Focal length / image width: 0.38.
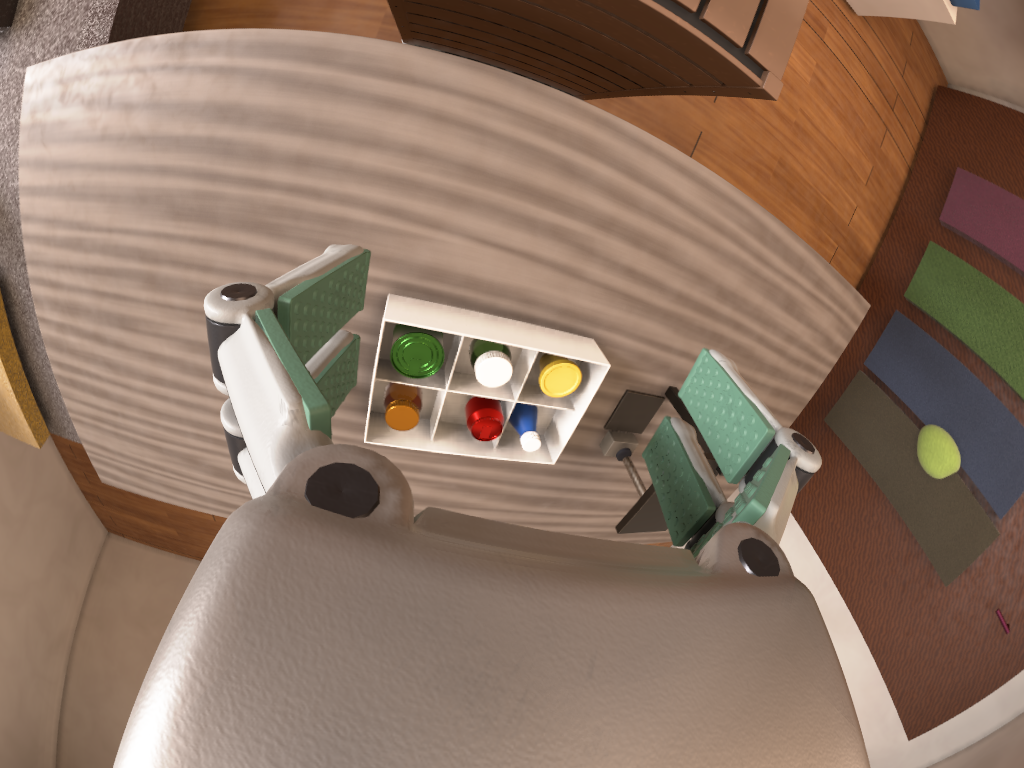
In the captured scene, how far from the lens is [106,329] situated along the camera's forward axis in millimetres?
378

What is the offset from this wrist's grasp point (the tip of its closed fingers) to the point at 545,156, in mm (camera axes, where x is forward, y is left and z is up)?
(270, -34, 257)

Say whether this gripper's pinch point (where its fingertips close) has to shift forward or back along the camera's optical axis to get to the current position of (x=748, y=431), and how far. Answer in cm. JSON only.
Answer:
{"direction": "back", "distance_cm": 3.7}

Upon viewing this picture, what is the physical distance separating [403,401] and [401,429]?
0.04 metres

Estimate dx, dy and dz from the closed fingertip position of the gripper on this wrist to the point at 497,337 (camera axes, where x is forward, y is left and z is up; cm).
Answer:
(34.0, 2.2, 5.0)

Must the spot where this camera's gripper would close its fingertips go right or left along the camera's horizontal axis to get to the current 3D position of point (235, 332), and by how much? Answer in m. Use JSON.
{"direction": "left", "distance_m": 0.058}

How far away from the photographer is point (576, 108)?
367 mm

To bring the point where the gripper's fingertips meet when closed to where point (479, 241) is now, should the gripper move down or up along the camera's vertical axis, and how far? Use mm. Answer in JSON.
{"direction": "up", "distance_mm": 166}

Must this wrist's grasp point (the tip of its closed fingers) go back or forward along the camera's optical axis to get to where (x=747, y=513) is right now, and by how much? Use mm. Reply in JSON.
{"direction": "back", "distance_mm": 70}

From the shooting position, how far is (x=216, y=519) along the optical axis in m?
1.83

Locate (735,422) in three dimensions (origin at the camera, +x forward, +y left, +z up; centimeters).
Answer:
(9.8, -6.3, -1.1)

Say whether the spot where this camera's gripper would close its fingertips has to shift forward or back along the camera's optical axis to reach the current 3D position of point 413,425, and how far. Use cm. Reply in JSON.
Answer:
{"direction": "forward", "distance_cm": 39.8}

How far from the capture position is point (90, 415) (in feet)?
1.47

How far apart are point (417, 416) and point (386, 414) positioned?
4.3cm

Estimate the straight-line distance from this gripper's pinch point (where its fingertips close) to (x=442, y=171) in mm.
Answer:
360

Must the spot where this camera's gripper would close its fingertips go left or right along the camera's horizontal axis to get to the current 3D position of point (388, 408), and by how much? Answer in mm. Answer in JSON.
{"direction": "left", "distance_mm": 171}

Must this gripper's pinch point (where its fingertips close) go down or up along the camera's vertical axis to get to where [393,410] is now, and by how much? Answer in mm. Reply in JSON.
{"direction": "down", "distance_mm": 42}

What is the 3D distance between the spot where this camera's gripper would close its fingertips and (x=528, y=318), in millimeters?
411

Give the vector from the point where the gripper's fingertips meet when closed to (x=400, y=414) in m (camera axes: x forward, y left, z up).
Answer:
(0.382, 0.155, -0.048)

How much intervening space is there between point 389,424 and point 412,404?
1.75 inches
